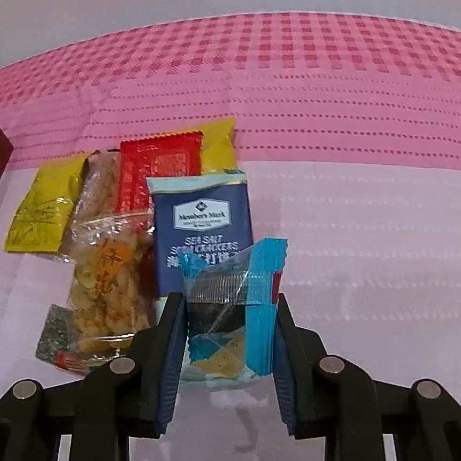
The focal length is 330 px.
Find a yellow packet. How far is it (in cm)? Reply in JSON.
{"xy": [38, 225], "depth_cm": 22.6}
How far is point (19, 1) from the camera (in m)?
0.396
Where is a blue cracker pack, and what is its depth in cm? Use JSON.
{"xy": [201, 213], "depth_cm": 17.3}
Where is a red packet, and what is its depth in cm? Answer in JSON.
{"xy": [168, 155], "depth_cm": 21.8}
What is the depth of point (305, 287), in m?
0.184
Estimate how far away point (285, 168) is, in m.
0.236
